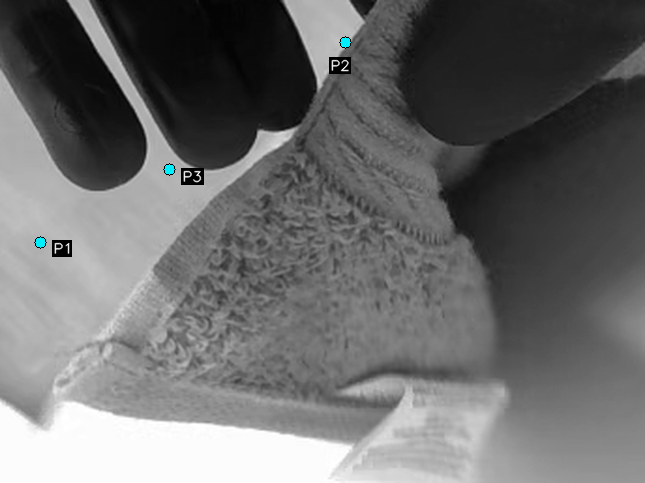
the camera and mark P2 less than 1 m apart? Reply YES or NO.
YES.
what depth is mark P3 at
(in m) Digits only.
0.651
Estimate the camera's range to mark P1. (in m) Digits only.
0.635
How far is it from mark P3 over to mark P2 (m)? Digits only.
0.199
